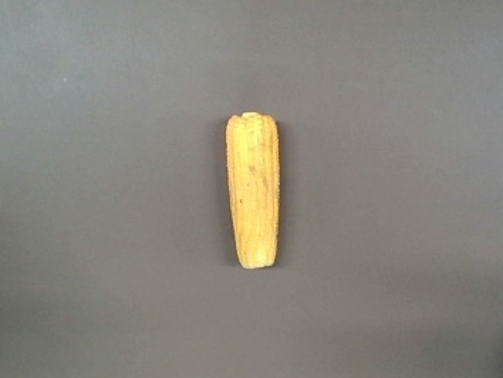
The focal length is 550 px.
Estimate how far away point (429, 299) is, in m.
0.60
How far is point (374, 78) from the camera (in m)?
0.56
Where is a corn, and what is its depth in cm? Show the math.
Position in the image: (253, 191)
Endpoints: (252, 112), (252, 269)
Apparent size = 269 − 112 = 157 px
Physical size ≈ 15.3 cm
Distance = focal length × physical size / apparent size = 550 × 15.3 / 157 = 53.6 cm
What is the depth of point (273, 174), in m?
0.54
